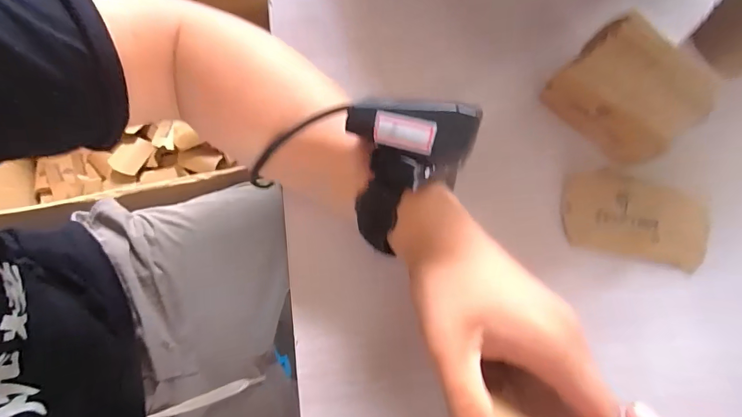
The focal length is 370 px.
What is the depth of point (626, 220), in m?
0.282
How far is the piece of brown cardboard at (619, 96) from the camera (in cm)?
28.0
